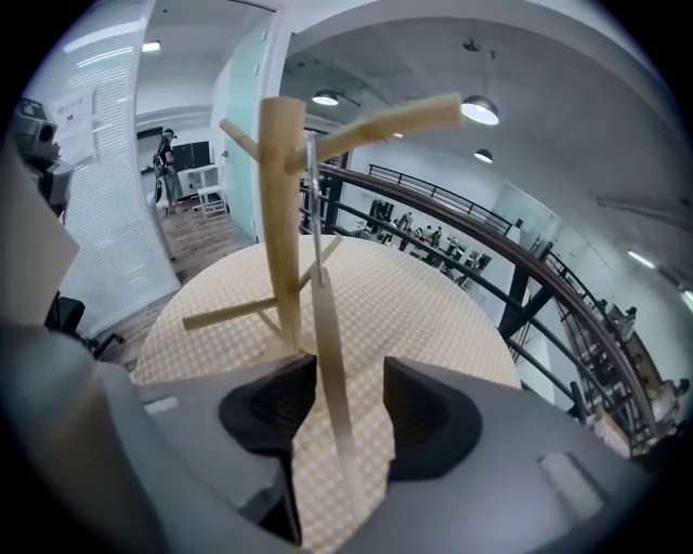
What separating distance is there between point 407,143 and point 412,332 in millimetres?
7370

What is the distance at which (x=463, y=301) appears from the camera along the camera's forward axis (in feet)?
1.741

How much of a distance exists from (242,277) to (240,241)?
5.849 ft

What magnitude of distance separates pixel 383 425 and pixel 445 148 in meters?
7.192

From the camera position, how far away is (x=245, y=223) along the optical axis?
68.14 inches

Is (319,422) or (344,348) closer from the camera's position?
(319,422)

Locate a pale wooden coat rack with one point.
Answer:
(284, 218)

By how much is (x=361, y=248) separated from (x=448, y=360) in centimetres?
52.0

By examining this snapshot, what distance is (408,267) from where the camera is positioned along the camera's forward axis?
63.2 cm

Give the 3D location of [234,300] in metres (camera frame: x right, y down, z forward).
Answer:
(-0.286, 0.062, 0.363)

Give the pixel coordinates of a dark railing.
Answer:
(521, 288)

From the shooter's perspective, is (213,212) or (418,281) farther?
(213,212)

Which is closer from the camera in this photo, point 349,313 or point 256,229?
point 349,313

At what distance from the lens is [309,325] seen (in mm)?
366

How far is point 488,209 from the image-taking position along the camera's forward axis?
4593 mm

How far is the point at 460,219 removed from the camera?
651 mm

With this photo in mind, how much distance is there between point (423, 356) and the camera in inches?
13.39

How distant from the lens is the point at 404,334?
378 mm

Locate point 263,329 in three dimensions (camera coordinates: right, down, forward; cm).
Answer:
(-19.0, 12.2, 33.7)
